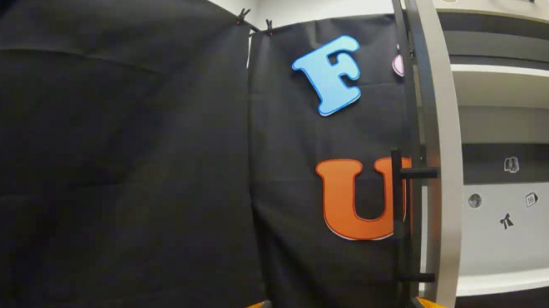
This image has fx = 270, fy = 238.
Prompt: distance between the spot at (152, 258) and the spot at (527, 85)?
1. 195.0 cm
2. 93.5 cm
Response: 2

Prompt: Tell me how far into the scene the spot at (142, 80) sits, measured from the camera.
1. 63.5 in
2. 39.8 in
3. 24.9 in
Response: 3

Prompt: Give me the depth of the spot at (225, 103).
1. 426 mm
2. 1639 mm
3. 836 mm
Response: 3

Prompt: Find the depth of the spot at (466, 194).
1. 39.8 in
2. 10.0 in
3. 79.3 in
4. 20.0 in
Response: 4

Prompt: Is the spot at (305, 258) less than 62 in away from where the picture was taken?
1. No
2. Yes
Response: 2

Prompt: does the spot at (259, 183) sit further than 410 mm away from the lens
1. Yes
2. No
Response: 1

